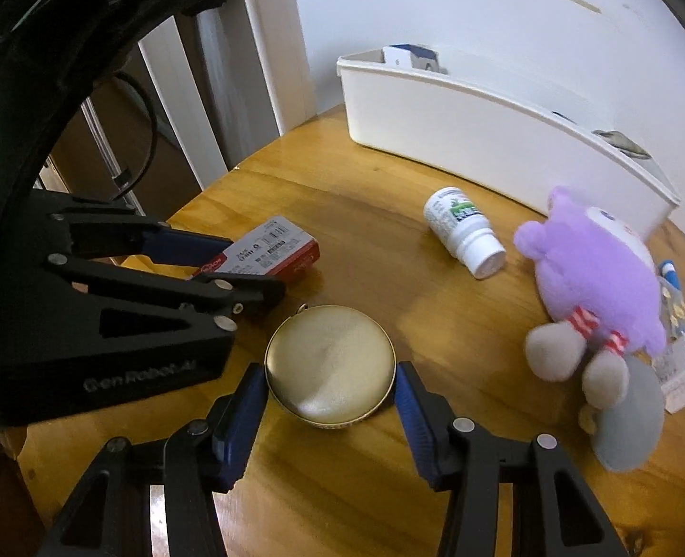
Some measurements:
**Question:** How far into the scene is the round gold tin near <330, 366>, counting from the camera? (Unit: centimetres)
**Answer:** It's roughly 11.7 cm from the lens.

**Question:** Which of these two is further from the camera: the box near <270, 252>, the surface at <343, 447>?
**Answer:** I'd go with the box near <270, 252>.

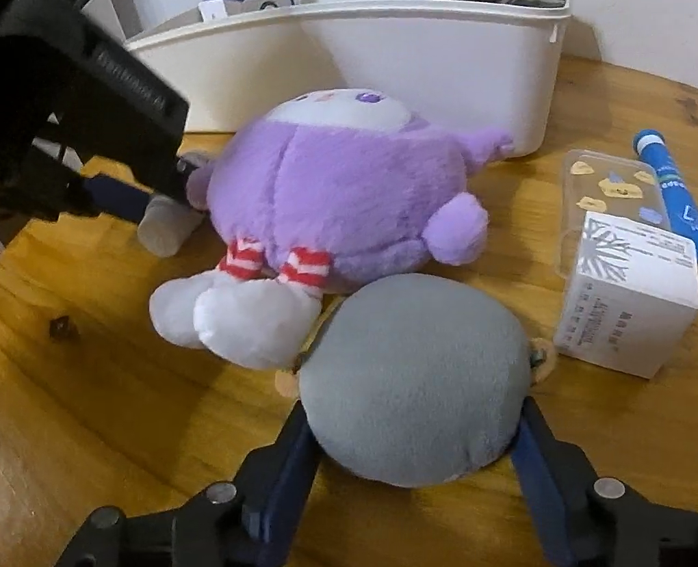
**Question:** How far into the scene is the surface at <583, 385>, counting from the camera? (Unit: centimetres)
**Answer:** It's roughly 12.0 cm from the lens.

**Question:** Which of these two is further from the camera: the grey plush near <417, 385>, the purple plush near <335, 207>?
**Answer:** I'd go with the purple plush.

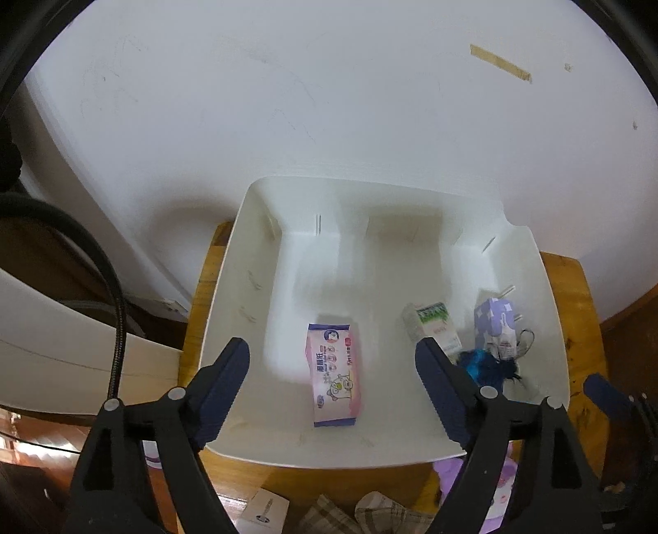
**Question:** How far into the scene is the white bin near <263, 288>, counting from the camera? (Unit: centimetres)
**Answer:** It's roughly 27.4 cm from the lens.

**Question:** Which of these two is further from the camera: the surface at <415, 267>, the surface at <270, 391>?
**Answer:** I'd go with the surface at <415, 267>.

